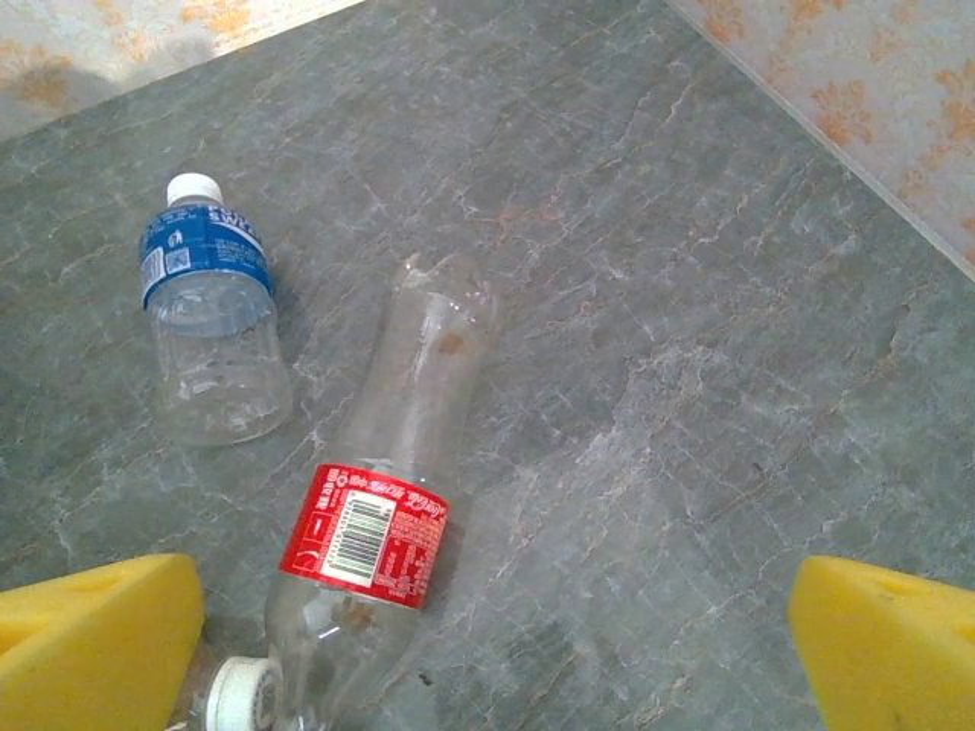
How much reach is still needed along the approach axis to get level with the blue-labelled bottle at (224, 387)? Measure in cm. Just the number.
17.2
how far up or down should you move the gripper, in its own frame, to line up on the white cap at (246, 696)? Measure in cm. Just the number. Positive means up.
-13.9
Along the gripper's axis, how far is the white cap at (246, 696) ahead of the jaws? Measure in cm. Just the number.
7.6
Sideways distance, fingertips to the blue-labelled bottle at (224, 387)? Measure in cm. Just the number. Count right as positive.
-12.4
